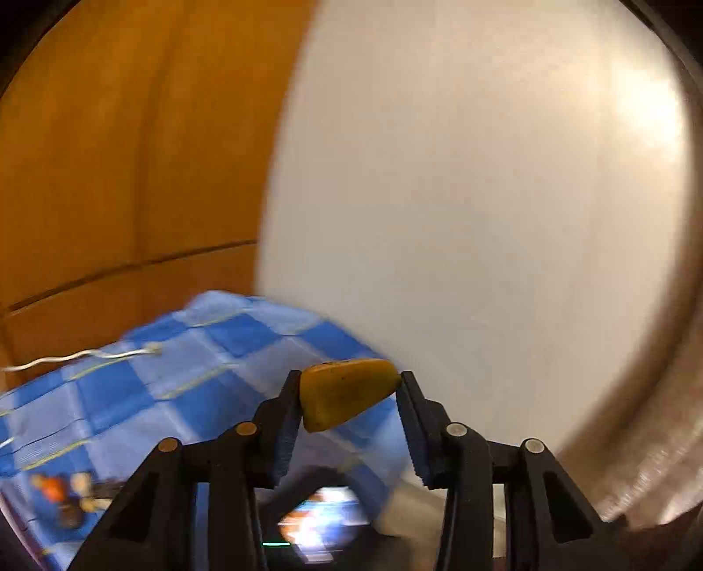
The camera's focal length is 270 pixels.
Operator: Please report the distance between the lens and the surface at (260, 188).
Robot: The camera is 68.4 cm from the surface at (260, 188).
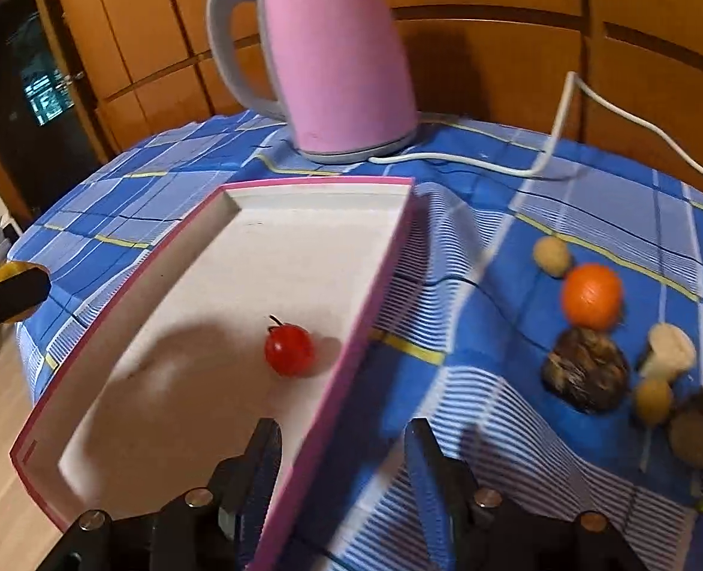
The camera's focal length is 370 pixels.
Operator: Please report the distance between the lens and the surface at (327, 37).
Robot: The camera is 28.9 cm from the surface at (327, 37).
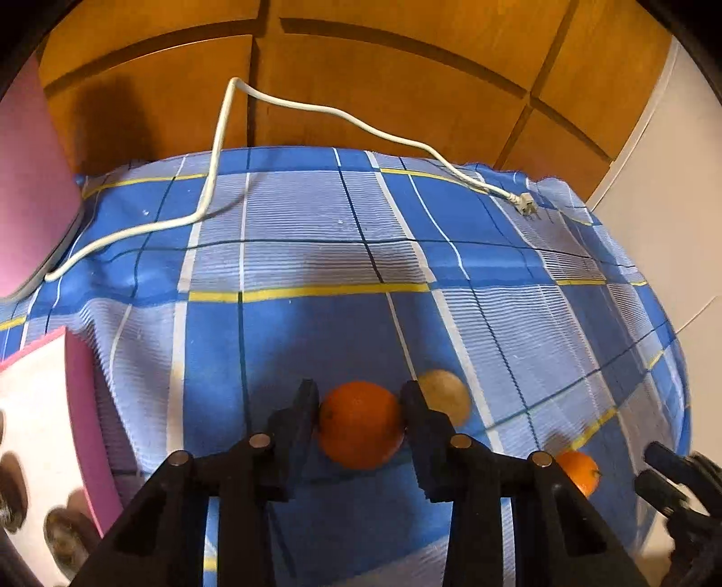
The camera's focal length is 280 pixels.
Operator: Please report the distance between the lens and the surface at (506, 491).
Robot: The camera is 6.2 cm from the surface at (506, 491).
